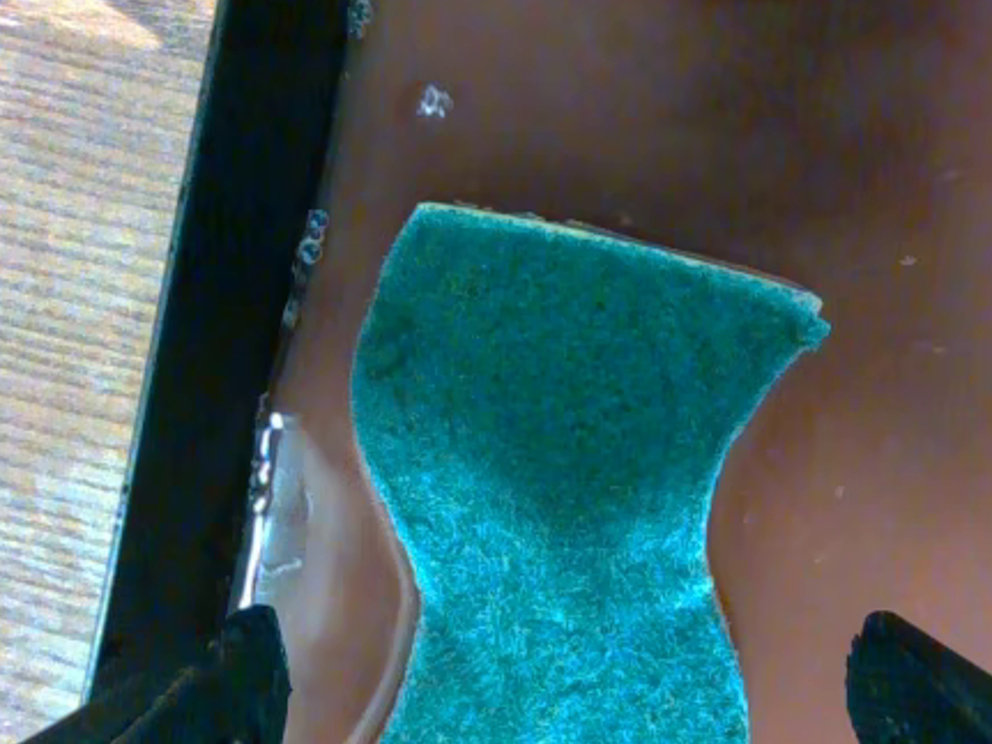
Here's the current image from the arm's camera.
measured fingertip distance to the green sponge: 4 centimetres
